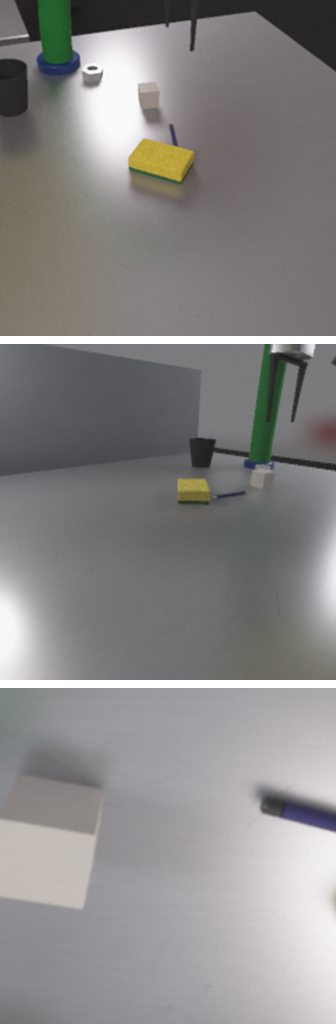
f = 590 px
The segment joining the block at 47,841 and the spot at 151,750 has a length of 5.5 centimetres.
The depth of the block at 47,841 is 21.8 centimetres.
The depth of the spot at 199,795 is 24.6 centimetres.
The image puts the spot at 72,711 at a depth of 22.6 centimetres.
